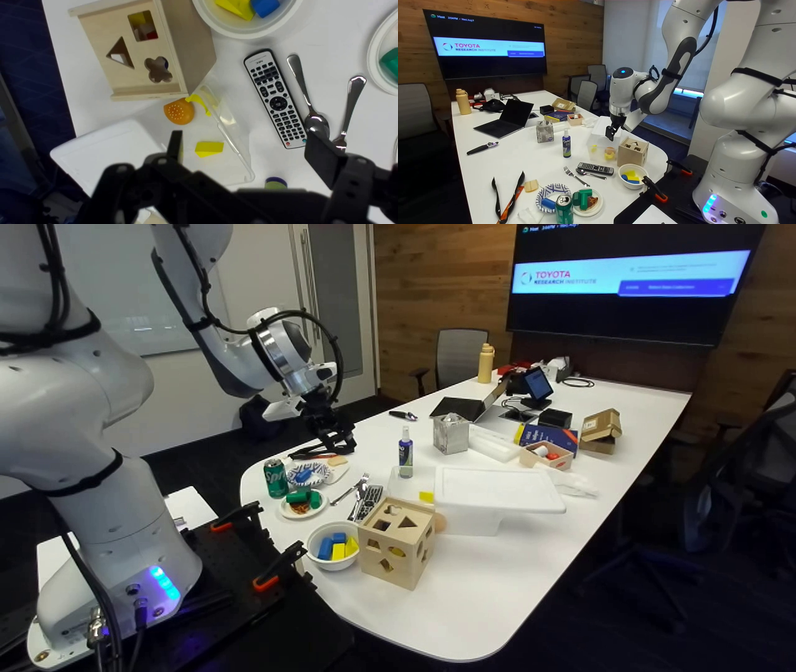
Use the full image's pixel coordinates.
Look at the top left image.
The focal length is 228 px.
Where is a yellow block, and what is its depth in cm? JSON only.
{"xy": [209, 148], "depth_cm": 53.1}
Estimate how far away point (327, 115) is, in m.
0.415
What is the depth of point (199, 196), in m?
0.084
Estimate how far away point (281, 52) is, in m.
0.382
